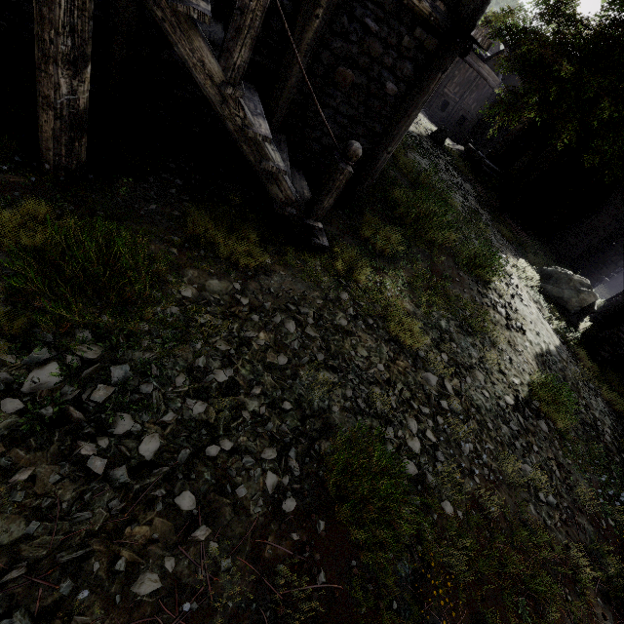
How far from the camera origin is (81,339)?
9.24 feet

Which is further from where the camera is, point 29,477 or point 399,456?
point 399,456

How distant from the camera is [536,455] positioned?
5.30 meters

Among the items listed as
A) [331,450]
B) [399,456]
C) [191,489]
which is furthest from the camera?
[399,456]

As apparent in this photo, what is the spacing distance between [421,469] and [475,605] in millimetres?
1271

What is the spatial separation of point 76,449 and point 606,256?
2623cm

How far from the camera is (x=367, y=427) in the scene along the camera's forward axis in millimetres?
3512

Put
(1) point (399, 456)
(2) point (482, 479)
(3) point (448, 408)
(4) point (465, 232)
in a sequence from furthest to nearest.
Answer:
1. (4) point (465, 232)
2. (3) point (448, 408)
3. (2) point (482, 479)
4. (1) point (399, 456)

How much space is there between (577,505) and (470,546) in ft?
9.78

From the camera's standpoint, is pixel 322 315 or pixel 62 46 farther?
pixel 322 315

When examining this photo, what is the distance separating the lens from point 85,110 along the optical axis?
11.6ft

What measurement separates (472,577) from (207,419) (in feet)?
10.0

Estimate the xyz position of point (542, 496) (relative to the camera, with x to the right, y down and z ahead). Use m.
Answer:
(3.43, 2.75, 4.64)

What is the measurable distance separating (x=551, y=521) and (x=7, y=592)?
236 inches

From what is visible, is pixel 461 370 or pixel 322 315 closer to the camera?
pixel 322 315

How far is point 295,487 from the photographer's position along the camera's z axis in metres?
2.96

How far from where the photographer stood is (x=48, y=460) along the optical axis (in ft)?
7.33

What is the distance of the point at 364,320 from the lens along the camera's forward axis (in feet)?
17.2

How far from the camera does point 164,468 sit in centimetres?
253

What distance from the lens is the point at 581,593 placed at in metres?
3.92

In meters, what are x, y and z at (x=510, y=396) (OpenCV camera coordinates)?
(3.88, 1.65, 6.10)

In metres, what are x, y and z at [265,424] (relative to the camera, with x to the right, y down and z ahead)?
(-0.48, 1.16, 3.22)

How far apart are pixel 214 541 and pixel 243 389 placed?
1322mm
